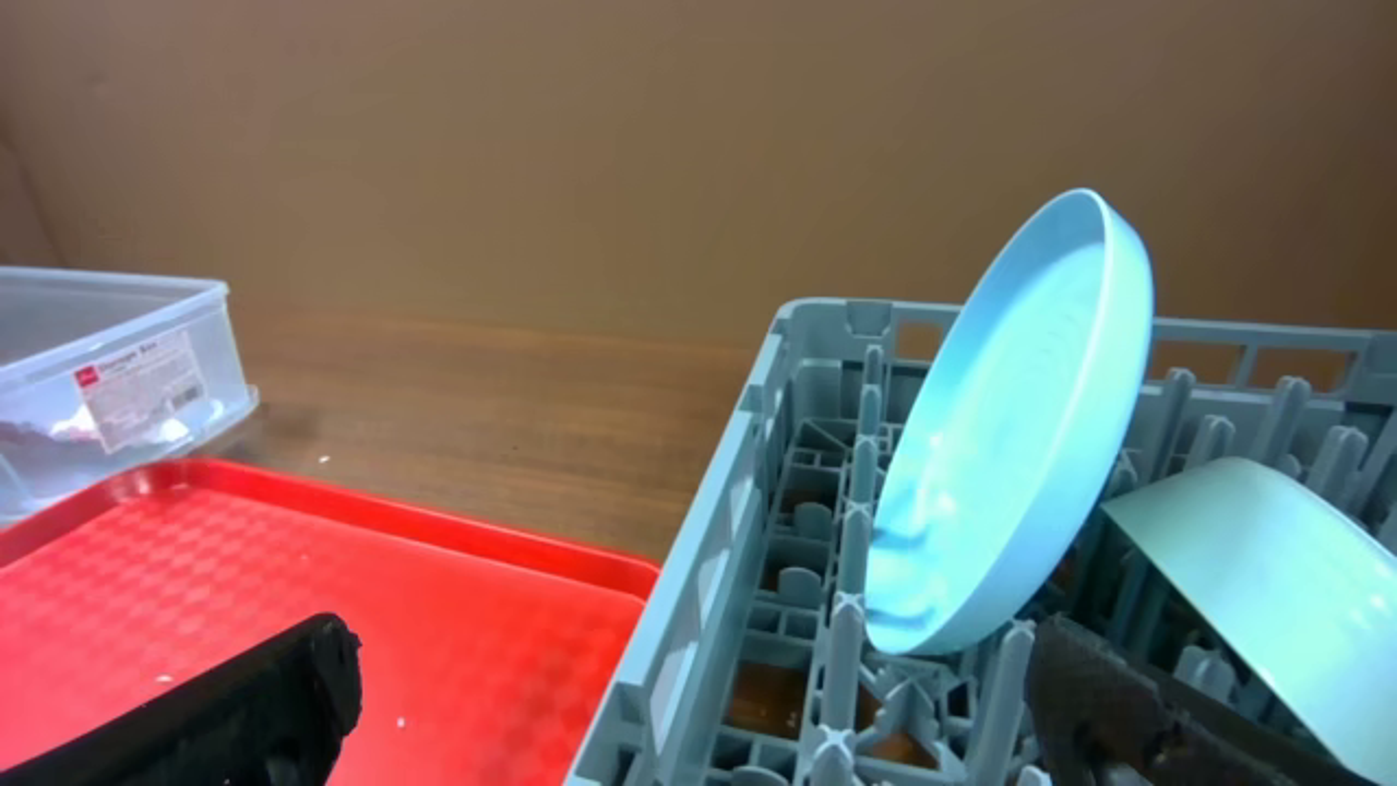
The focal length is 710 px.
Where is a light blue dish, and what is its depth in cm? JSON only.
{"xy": [1031, 389], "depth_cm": 29.2}
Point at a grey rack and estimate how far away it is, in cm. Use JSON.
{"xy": [880, 719], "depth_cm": 27.2}
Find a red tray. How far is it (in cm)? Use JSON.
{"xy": [171, 566], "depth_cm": 39.7}
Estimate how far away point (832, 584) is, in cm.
34.5
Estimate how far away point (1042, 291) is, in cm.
29.9
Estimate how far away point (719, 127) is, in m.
0.573
